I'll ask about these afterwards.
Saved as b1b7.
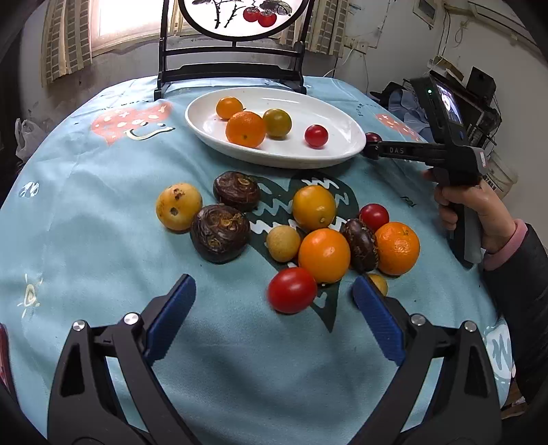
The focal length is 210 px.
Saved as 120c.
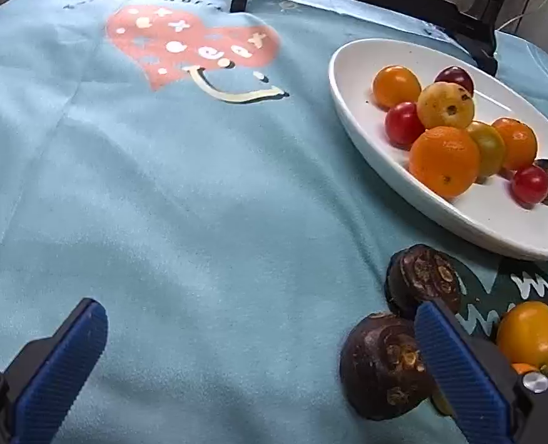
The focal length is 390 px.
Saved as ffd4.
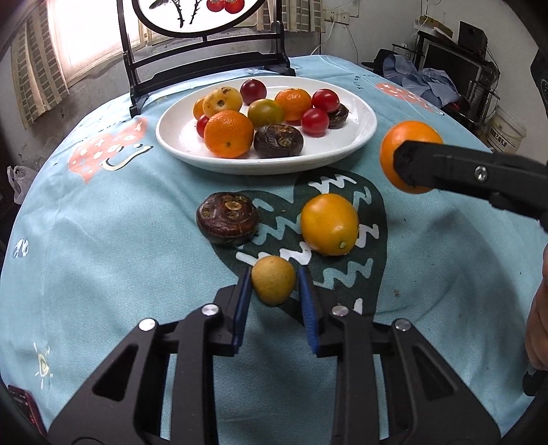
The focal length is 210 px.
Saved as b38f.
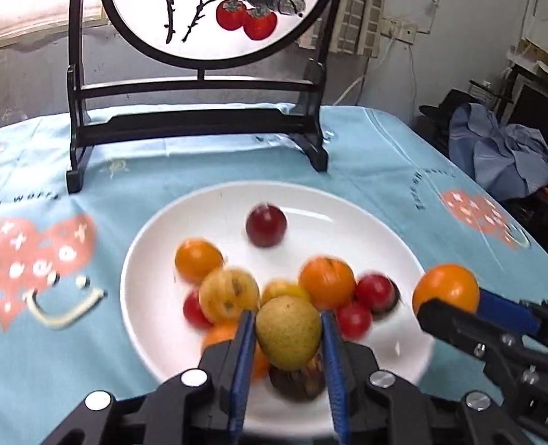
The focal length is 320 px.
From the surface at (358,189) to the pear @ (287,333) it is 34 cm.
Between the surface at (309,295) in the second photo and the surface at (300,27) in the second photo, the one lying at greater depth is the surface at (300,27) in the second photo.
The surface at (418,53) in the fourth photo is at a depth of 111 cm.
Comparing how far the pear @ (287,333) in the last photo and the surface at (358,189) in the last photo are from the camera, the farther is the surface at (358,189) in the last photo.
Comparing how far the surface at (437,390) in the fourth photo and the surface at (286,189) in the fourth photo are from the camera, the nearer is the surface at (437,390) in the fourth photo.
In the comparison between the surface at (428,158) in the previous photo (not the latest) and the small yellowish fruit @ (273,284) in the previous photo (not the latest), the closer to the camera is the surface at (428,158) in the previous photo (not the latest).
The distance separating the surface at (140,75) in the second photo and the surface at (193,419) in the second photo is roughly 23 cm.
